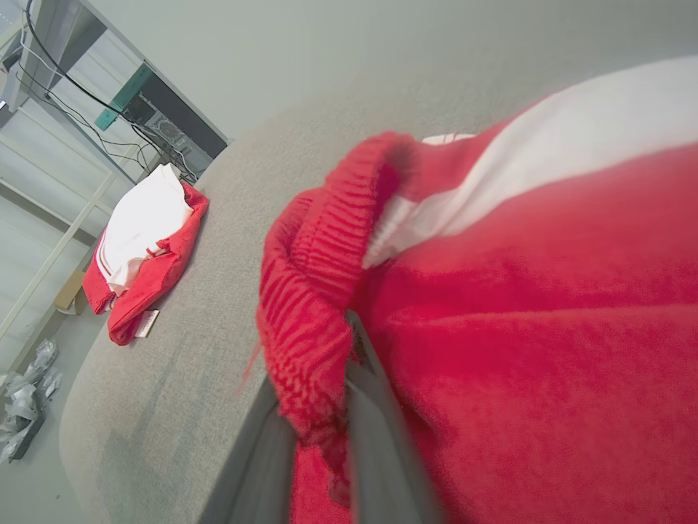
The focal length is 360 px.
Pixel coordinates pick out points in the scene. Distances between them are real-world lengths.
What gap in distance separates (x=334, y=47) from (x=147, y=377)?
64.0 cm

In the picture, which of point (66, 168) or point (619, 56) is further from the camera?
point (66, 168)

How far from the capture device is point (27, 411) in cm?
125.6

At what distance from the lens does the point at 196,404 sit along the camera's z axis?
19.7cm

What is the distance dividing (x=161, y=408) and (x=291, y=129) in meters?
0.274

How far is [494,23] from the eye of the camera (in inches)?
9.41

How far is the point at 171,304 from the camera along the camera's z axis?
292mm

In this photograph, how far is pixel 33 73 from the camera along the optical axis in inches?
41.42

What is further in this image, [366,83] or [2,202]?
[2,202]

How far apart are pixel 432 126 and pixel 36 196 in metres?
2.626

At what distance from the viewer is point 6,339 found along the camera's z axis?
1.757 metres

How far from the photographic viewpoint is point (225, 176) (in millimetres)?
404

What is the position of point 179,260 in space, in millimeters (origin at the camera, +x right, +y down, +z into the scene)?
(-149, -1, 304)

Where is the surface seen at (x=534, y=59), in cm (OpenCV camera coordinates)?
(9.0, -9.8, 18.7)

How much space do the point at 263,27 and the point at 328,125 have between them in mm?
518

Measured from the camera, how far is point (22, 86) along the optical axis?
1146 millimetres

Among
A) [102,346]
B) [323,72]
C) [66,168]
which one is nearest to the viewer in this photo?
[102,346]

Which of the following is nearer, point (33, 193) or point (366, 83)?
point (366, 83)

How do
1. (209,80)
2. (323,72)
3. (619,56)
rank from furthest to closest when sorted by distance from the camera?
(209,80)
(323,72)
(619,56)

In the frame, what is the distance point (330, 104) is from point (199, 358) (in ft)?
0.814

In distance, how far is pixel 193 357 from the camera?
0.224 metres

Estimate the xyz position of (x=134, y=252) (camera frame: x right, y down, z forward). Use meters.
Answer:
(-0.232, -0.010, 0.370)

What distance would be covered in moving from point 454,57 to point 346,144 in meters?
0.085
